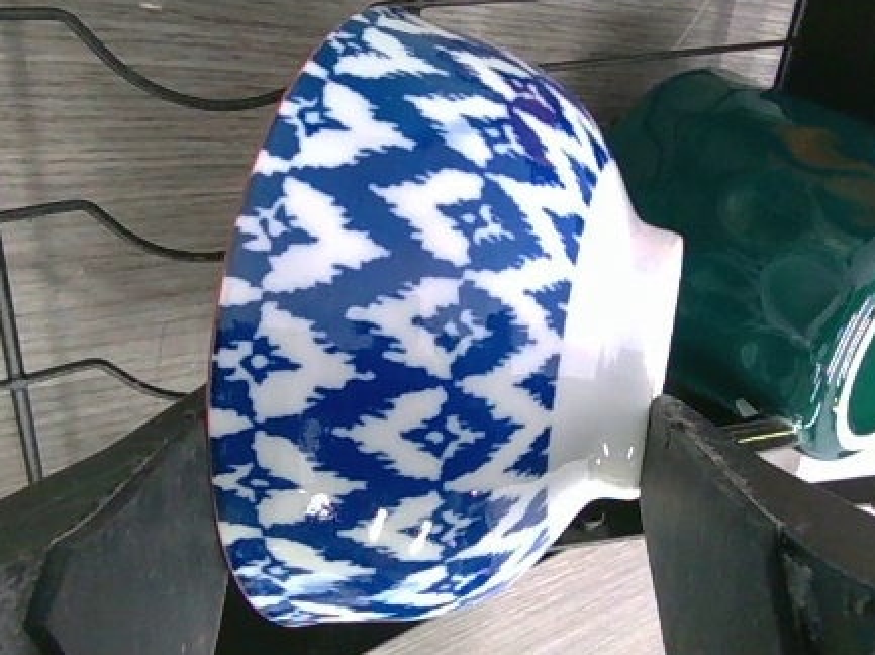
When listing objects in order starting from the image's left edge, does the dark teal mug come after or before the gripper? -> After.
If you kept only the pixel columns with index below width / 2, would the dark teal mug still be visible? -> No.
